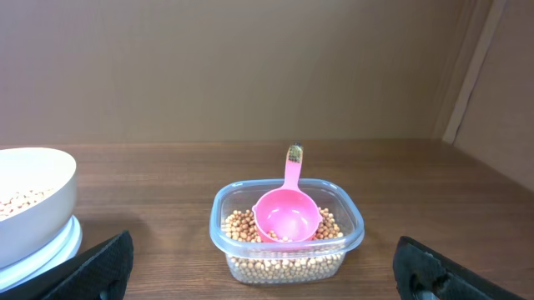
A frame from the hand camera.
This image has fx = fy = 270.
In the direction the gripper is pointing, how far off is the white bowl at [36, 167]?

It's 229 mm.

Robot, how far forward along the tool axis is the pink scoop at [286, 209] from your fingertips?

Around 203 mm forward.

Tell me if the white bowl at [36, 167] is further right than the fingers.

No

Looking down from my wrist, is the pink scoop at [286, 209] off to my left?

No

